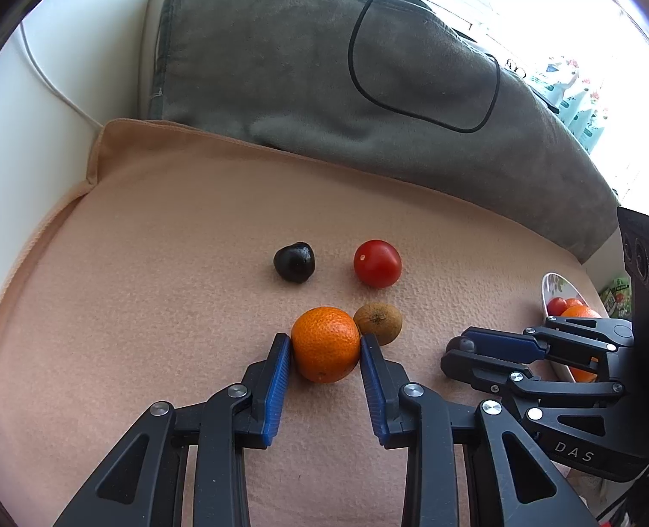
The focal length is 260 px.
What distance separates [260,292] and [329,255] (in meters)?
0.058

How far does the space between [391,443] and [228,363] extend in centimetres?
8.4

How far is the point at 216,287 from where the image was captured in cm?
14.2

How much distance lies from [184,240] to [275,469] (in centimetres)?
14.4

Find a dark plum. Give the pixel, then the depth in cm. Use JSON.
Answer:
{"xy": [294, 261], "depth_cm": 15.3}

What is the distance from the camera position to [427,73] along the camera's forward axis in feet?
0.593

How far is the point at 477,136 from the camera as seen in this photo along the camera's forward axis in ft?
0.717

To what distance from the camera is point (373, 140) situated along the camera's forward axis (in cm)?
23.3

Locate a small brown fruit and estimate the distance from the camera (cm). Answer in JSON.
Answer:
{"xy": [379, 322], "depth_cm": 13.5}

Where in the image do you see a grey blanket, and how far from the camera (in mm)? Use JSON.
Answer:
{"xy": [266, 74], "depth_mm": 196}

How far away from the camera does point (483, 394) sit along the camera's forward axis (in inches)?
5.43

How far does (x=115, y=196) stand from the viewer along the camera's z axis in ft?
0.529

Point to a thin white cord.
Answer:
[54,90]

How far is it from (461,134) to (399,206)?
0.105 metres

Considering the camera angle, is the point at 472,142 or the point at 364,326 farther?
the point at 472,142

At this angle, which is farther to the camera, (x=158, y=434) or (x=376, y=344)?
(x=376, y=344)

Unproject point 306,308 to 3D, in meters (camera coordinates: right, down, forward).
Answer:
(-0.011, 0.026, 0.151)

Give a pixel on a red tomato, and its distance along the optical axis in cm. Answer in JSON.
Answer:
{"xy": [377, 262], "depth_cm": 16.3}

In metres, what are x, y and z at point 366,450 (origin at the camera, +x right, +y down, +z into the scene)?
(0.020, 0.090, 0.102)

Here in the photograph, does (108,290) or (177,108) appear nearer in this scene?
(108,290)

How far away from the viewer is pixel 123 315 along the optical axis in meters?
0.110

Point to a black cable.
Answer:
(420, 117)

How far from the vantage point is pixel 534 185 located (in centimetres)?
25.7
